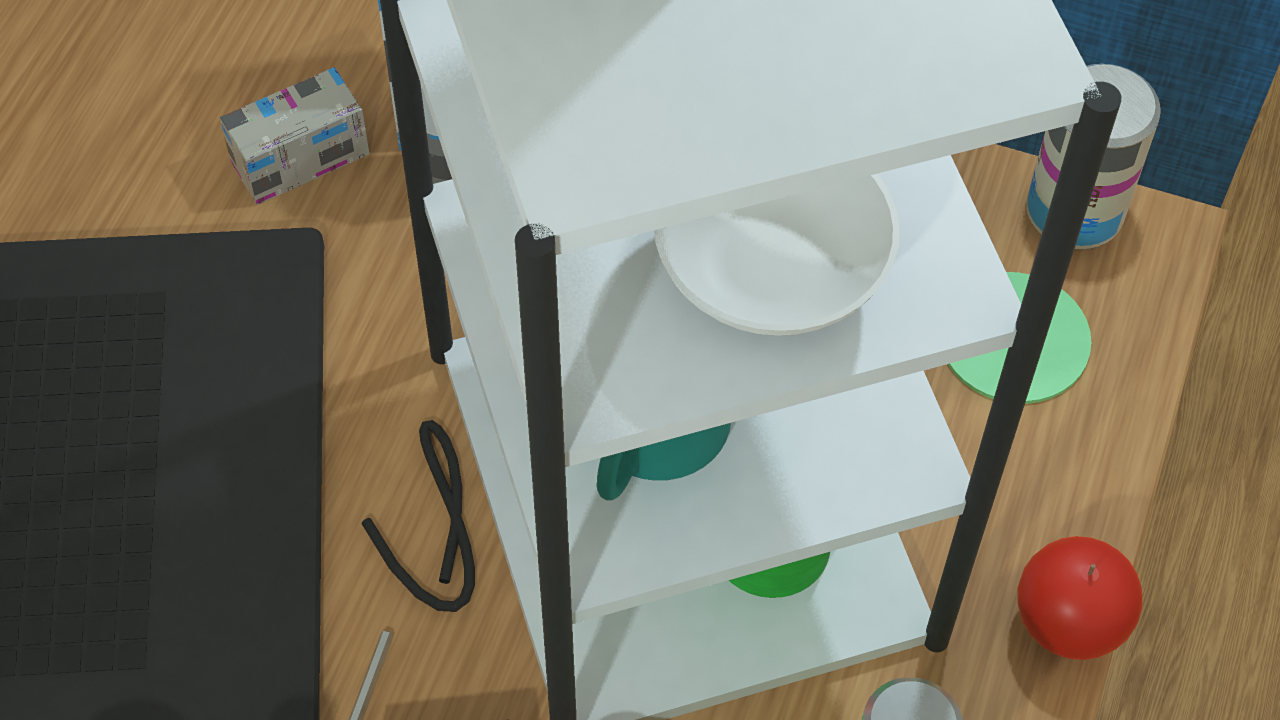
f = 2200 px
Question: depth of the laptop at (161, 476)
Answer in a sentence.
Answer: That's 1.36 m.

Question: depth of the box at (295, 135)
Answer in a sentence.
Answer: That's 1.45 m.

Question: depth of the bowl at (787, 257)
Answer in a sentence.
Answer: That's 1.03 m.

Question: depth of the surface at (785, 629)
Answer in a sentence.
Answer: That's 1.31 m.

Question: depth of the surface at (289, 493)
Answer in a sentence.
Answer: That's 1.35 m.

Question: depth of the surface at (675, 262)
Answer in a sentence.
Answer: That's 1.01 m.

